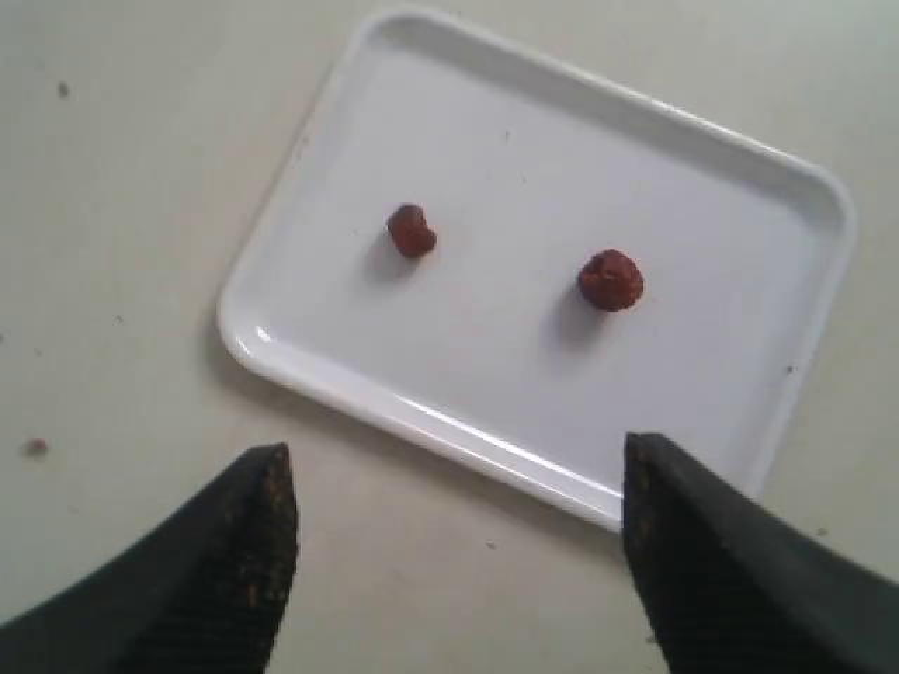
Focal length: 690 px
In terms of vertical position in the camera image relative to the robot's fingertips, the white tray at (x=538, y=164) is further up.
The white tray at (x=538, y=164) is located 24.0 cm from the end effector's fingertips.
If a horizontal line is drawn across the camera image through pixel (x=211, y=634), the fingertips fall above it.
